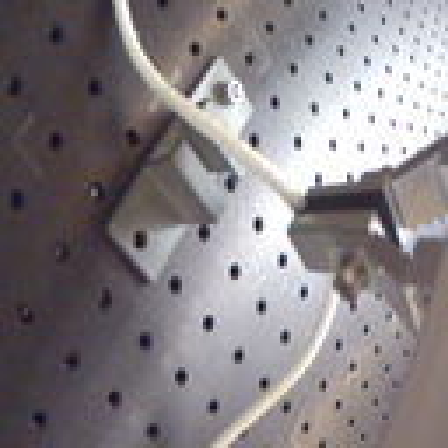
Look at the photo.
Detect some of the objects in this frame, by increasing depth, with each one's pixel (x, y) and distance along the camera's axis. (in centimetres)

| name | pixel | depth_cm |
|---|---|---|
| gray metal bracket | [176, 187] | 15.2 |
| metal bolt | [236, 92] | 18.2 |

